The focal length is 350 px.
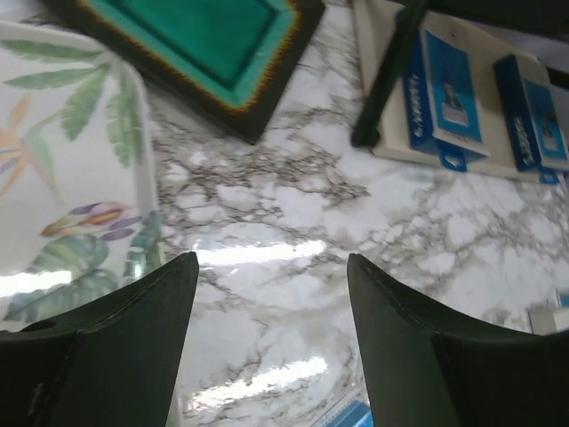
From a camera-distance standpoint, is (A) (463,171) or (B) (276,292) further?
(A) (463,171)

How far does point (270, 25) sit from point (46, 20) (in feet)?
0.65

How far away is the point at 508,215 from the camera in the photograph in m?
0.56

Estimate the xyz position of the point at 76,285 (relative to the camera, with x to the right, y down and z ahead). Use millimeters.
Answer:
(-143, 46, 234)

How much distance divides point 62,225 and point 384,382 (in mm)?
233

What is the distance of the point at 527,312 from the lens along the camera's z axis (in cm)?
53.5

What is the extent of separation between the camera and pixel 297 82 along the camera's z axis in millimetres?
378

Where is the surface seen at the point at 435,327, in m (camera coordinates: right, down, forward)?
(0.031, 0.023, 0.073)

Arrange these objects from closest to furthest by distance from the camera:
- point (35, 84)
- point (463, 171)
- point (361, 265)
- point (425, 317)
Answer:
point (425, 317), point (361, 265), point (35, 84), point (463, 171)

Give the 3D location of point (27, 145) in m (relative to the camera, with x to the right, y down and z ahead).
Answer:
(-0.177, -0.049, 0.235)

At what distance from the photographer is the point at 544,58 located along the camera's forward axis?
62.7cm

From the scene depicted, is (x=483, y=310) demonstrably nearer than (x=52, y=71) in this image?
No

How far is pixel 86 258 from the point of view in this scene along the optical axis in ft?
0.79

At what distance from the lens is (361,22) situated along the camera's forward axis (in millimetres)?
431

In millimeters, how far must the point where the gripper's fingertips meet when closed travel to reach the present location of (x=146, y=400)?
71

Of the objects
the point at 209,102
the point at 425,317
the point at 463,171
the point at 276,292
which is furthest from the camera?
the point at 463,171

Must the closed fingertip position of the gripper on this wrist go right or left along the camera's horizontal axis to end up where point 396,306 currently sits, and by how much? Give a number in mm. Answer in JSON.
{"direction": "right", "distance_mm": 34}

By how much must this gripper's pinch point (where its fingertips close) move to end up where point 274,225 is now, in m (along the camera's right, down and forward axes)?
(-0.006, -0.011, 0.181)

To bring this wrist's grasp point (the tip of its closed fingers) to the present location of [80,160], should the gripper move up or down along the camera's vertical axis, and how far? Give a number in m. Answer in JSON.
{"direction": "up", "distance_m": 0.060}

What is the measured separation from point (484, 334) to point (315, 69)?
1.250ft

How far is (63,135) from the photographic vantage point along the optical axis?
248 mm

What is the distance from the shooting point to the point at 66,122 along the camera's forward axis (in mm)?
250

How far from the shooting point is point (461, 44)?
0.46 meters

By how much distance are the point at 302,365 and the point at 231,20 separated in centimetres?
33.3

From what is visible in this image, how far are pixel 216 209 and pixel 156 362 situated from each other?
209mm

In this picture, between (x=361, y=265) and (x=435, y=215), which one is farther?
(x=435, y=215)

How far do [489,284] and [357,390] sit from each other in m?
0.28
